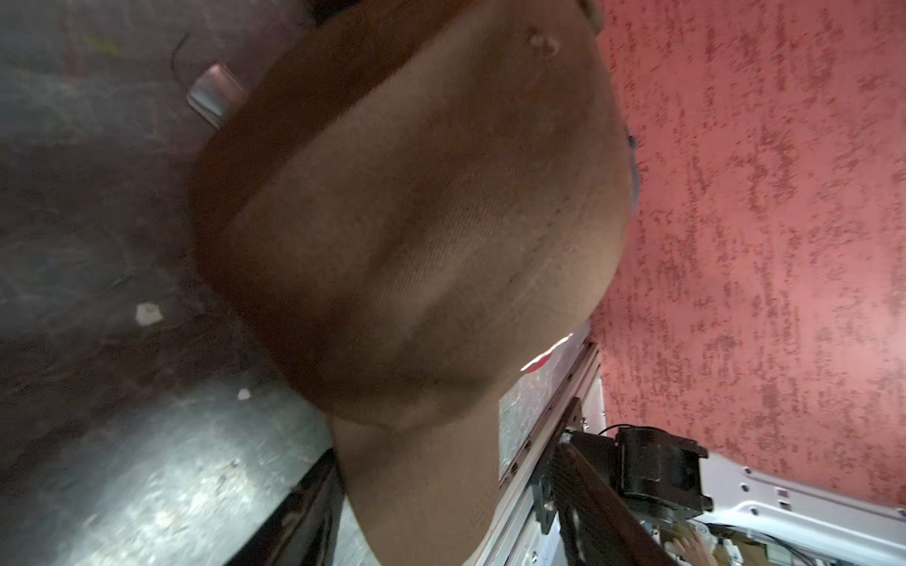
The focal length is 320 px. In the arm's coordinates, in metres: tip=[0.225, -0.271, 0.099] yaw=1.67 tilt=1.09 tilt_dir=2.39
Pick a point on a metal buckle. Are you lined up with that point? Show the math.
Metal buckle: at (216, 93)
Spot straight below the gripper: (290, 418)
Error right in the picture ≈ -0.042 m
Error up in the picture ≈ 0.125 m
Picture right, in the arm's axes = (cos(yaw), sin(yaw)) = (cos(1.67), sin(1.67)) = (-0.099, 0.995)
Picture up, in the arm's axes = (-sin(yaw), cos(yaw)) = (-0.995, -0.099)
Move = error right × picture right + error up × picture up = -0.042 × (-0.099, 0.995) + 0.125 × (-0.995, -0.099) = (-0.120, -0.054) m
Goal = tip + move = (0.225, -0.271) + (-0.120, -0.054) = (0.105, -0.325) m
Distance to move = √((-0.120)² + (-0.054)²) = 0.132 m
Lined up (within 0.02 m)? 0.132 ≥ 0.02, so no
